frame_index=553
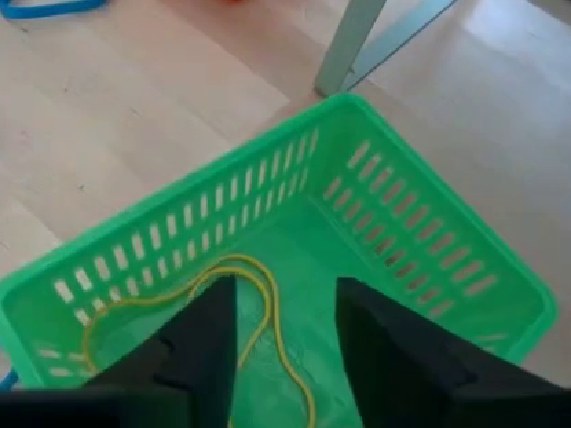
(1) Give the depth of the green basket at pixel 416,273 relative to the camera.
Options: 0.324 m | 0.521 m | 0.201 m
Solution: 0.201 m
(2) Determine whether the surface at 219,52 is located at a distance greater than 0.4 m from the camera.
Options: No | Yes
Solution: No
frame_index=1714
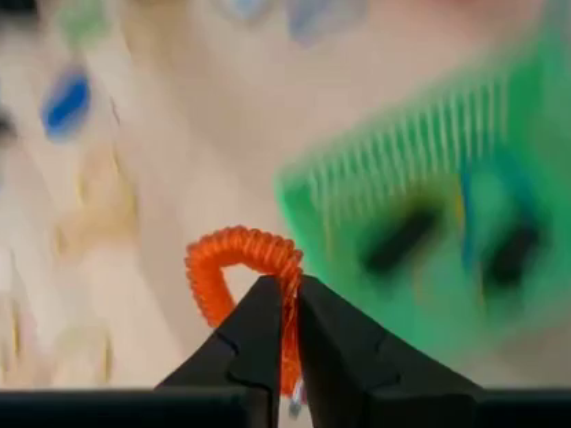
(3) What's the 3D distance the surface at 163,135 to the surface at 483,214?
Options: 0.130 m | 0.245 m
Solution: 0.245 m
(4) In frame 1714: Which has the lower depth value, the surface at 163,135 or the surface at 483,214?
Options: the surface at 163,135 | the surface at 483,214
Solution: the surface at 483,214
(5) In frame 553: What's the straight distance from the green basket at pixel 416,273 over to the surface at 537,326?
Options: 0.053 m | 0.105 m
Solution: 0.053 m
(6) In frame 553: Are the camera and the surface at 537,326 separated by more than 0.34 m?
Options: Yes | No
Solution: No
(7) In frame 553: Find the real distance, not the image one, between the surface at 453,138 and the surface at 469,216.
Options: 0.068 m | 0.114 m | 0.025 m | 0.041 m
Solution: 0.114 m
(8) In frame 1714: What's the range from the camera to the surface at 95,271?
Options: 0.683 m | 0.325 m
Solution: 0.325 m
